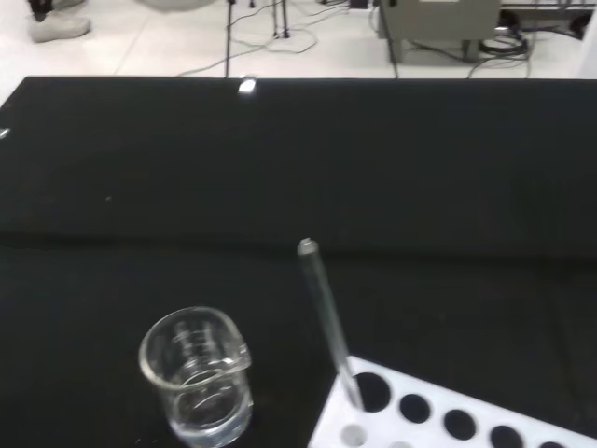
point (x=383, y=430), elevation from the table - 9 centimetres
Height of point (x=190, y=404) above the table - 3 centimetres
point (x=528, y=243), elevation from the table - 0 centimetres
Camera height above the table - 43 centimetres
